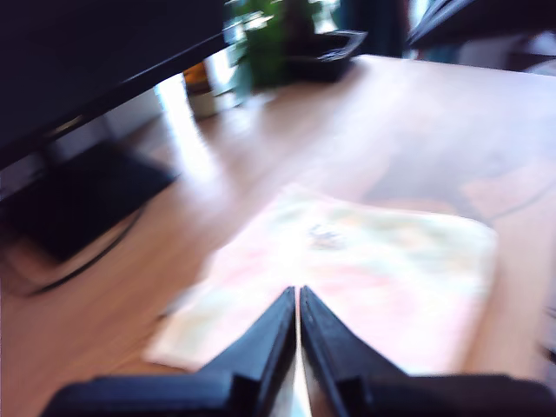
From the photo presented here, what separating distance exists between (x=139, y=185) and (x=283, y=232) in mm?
217

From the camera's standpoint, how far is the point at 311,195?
1.537 feet

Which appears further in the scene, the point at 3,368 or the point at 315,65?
the point at 315,65

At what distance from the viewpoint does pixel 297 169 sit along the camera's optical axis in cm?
51.2

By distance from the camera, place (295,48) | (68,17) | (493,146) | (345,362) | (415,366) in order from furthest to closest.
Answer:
1. (295,48)
2. (493,146)
3. (68,17)
4. (415,366)
5. (345,362)

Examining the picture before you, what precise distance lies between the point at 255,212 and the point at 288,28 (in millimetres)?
407

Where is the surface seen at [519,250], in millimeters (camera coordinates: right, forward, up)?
(221, 371, -35)

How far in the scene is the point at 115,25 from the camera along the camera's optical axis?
0.45 metres

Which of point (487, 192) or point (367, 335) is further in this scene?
point (487, 192)

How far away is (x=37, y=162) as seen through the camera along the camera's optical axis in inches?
21.48

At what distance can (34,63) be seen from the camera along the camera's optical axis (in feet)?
1.29

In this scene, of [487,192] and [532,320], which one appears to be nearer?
[532,320]

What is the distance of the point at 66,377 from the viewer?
1.078 feet

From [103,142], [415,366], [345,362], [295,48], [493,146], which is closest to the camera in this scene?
[345,362]

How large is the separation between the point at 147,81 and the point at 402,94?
386mm

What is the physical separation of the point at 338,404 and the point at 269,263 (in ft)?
1.07

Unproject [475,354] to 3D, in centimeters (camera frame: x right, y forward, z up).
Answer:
(14.7, 30.3, -10.8)

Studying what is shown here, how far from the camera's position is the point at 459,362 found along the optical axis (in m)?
0.30

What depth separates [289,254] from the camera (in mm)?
401

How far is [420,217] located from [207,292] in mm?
233

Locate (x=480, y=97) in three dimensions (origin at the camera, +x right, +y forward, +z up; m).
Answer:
(0.293, 0.589, 0.172)

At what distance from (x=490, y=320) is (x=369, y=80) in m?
0.48

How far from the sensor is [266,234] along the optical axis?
428mm
